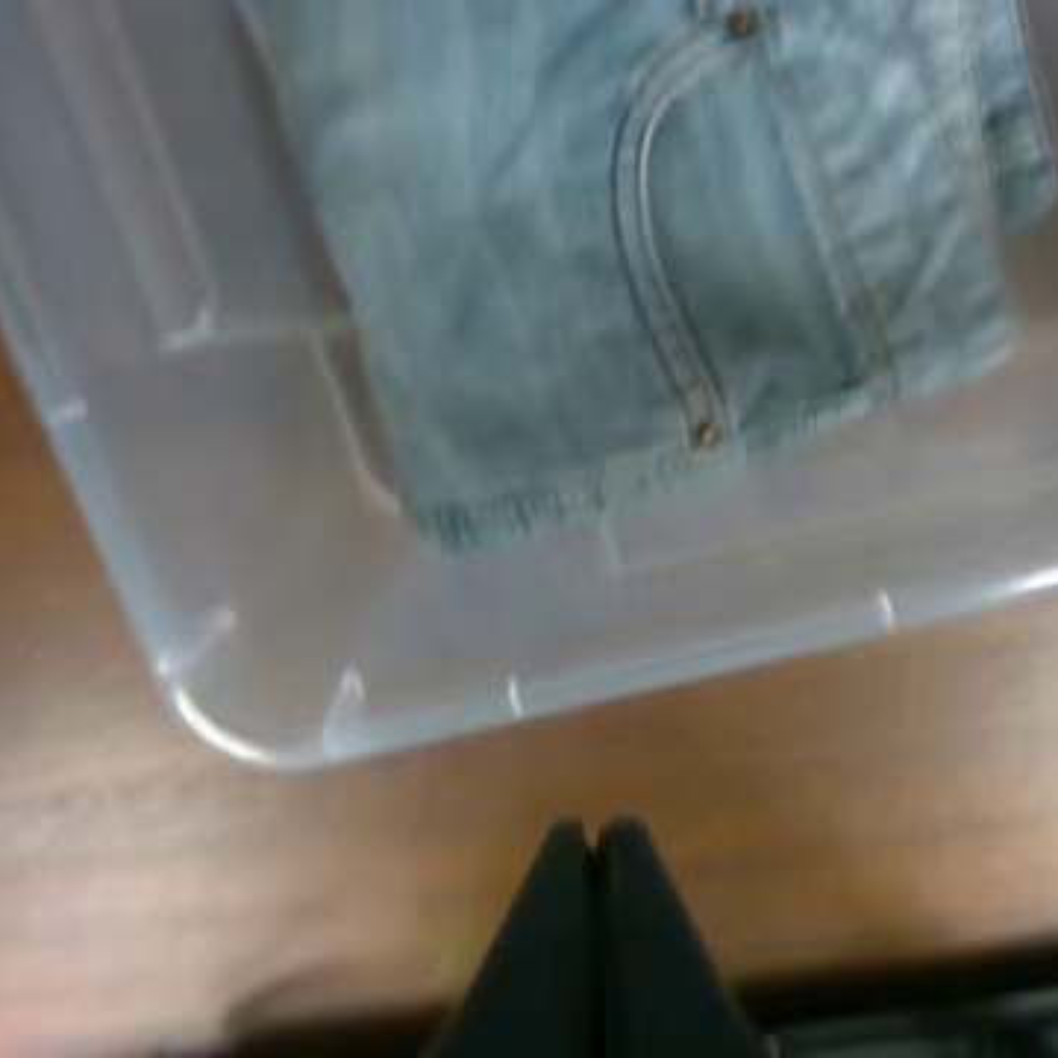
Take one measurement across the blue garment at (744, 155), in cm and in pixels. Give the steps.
Actual size ≈ 20.8 cm
Endpoints: (346, 283), (1029, 65)
Size in pixels = √((1029 - 346)² + (283 - 65)²) = 717 px
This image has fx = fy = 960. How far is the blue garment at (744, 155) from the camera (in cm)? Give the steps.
Distance from the camera = focal length · actual size / size in pixels = 960 · 20.8 / 717 = 27.8 cm
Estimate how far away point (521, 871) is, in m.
0.38
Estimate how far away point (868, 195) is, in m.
0.26
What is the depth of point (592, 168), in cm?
25.8
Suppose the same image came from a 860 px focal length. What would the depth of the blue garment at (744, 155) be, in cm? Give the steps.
Distance from the camera = focal length · actual size / size in pixels = 860 · 20.8 / 717 = 24.9 cm
